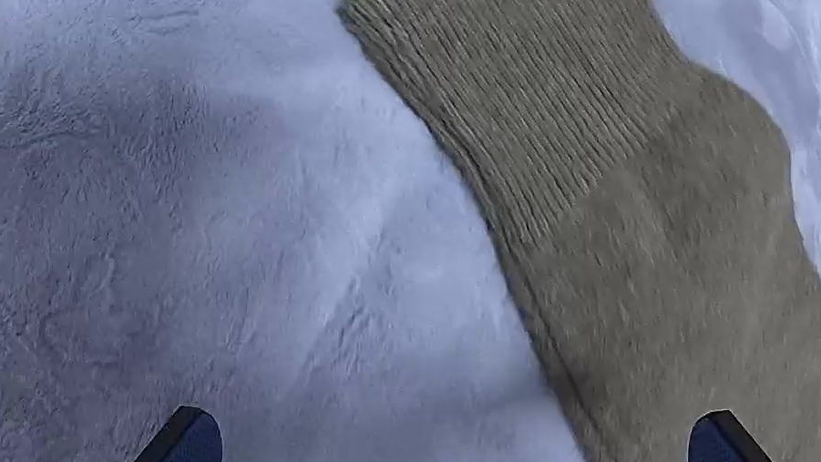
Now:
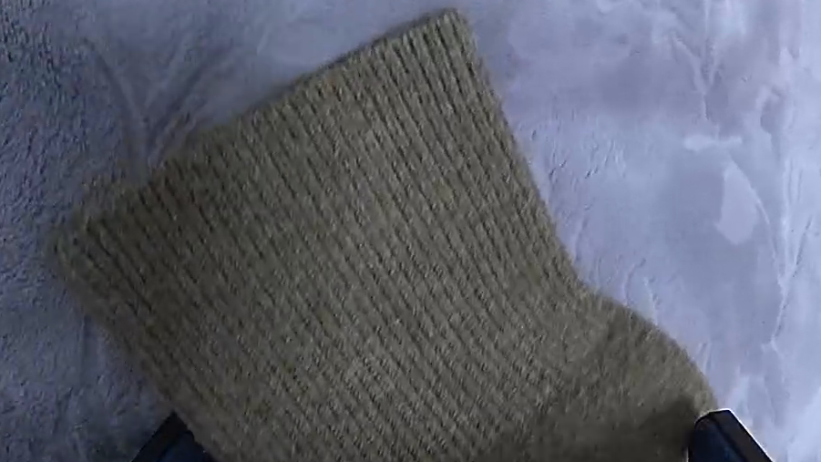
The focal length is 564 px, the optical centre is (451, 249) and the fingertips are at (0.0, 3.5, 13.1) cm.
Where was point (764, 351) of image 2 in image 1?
[812, 134]
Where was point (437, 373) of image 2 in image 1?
[602, 93]
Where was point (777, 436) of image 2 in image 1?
out of view
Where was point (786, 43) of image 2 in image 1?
out of view
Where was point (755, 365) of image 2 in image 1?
[808, 142]
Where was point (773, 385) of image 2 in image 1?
out of view
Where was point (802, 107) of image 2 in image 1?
out of view
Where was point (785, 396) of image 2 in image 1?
out of view
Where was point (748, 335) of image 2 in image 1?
[799, 118]
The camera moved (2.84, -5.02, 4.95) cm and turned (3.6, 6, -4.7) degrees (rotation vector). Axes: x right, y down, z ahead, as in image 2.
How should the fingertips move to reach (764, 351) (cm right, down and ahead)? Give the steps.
Match in image 1: (812, 134)
Lens distortion: too large to triangulate
Depth by eye: about 14.2 cm
Right of the camera: about 9.0 cm
Down from the camera: about 2.9 cm
From the fingertips = (right, down, depth) - fingertips = (9.0, 2.9, 14.2) - (0.0, 3.5, 13.1) = (9.0, -0.6, 1.1) cm
Would closing now pinch that exact spot? no
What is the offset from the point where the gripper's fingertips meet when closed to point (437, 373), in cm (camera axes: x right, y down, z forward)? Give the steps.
Match in image 1: (602, 93)
Lens distortion: small
Without the rotation = (602, 93) rotated by (-3.6, -6, 4.7) degrees = (549, 144)
Disparity in y = 144 - 373 = -229 px
Pixels from centre = 144 - 249 = -105 px
Depth = (focal length * move down - pixels from centre * move ahead) / disparity = (564 * (-5.02) - (-105) * 4.95) / (-229) = (-2831.28 - (-519.75)) / (-229) = -2311.53 / (-229) = 10.1 cm
Right of the camera = (x - centre x) * depth / focal length = (437 - 451) * 10.1 / 564 = -0.3 cm
Down from the camera = (y - centre y) * depth / focal length = (373 - 249) * 10.1 / 564 = 2.2 cm
From the fingertips = (right, down, depth) - fingertips = (-0.3, 2.2, 10.1) - (0.0, 3.5, 13.1) = (-0.3, -1.3, -3.0) cm
Would closing now pinch that exact spot? no
